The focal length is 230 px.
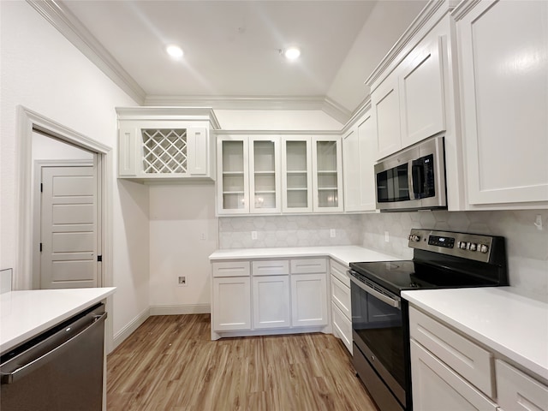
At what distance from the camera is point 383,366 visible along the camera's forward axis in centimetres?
141

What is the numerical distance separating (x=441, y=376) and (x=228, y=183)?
2.58 m

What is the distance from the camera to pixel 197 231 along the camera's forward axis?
3162 millimetres

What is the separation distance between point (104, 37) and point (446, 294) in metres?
3.25

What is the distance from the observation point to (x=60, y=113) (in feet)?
5.80

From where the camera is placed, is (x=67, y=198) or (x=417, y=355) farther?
(x=67, y=198)

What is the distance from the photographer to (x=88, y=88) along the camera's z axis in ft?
6.84

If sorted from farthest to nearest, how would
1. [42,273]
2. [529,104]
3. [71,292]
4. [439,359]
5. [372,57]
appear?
1. [42,273]
2. [372,57]
3. [71,292]
4. [439,359]
5. [529,104]

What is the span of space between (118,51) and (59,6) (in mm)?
555

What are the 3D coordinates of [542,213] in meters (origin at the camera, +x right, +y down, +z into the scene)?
(1.26, 0.04, 1.07)

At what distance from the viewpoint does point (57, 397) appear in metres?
1.00

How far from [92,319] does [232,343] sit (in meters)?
1.57

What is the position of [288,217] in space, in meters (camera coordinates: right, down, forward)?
(0.21, 0.16, 3.14)

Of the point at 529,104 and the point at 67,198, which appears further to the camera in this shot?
the point at 67,198

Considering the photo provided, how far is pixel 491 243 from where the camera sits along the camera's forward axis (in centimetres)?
124

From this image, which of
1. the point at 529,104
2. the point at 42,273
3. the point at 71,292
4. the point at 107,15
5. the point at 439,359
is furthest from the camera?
the point at 42,273

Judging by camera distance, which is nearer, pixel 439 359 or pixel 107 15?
pixel 439 359

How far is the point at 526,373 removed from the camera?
2.26 ft

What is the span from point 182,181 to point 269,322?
206 centimetres

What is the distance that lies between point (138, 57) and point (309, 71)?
1.81 meters

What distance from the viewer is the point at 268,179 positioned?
2.99 meters

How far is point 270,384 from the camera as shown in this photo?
1.83 meters

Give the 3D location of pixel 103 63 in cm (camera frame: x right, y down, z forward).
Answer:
(-169, -140, 226)
